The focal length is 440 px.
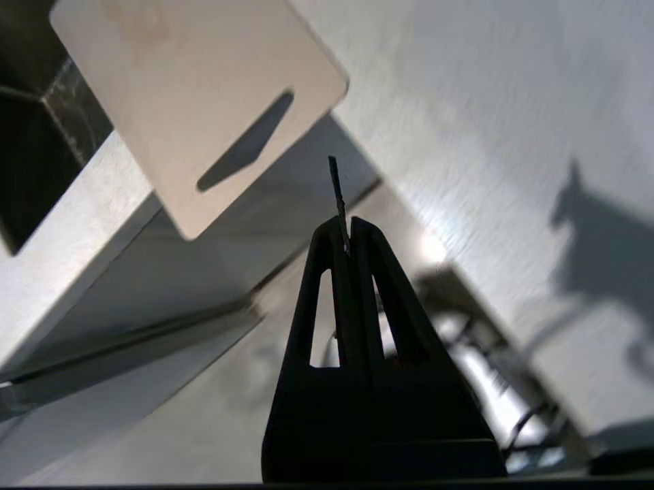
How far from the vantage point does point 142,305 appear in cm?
82.1

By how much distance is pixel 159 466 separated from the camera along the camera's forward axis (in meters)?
1.551

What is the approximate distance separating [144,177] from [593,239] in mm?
464

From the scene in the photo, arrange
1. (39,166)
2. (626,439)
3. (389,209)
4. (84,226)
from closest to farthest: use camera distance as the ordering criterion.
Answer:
1. (626,439)
2. (84,226)
3. (39,166)
4. (389,209)

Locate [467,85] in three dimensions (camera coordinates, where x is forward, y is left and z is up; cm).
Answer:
(38.1, -11.9, 13.7)

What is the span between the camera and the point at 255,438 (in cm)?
140.8

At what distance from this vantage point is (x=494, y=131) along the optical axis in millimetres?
375

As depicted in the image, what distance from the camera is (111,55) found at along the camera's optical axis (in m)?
0.522

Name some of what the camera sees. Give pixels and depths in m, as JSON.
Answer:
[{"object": "board", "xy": [189, 96], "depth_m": 0.483}]

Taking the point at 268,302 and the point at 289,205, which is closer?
the point at 289,205

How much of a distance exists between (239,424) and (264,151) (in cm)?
122.6

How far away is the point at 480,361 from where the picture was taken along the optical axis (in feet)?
3.129

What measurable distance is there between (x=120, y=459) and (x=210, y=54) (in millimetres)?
1692

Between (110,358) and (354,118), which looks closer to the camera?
(354,118)

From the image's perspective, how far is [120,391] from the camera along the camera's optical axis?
3.263 feet

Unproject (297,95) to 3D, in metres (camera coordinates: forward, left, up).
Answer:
(0.436, 0.031, 0.149)

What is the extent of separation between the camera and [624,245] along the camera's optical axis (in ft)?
1.132

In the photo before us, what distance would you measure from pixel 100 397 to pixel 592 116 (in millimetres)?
1012
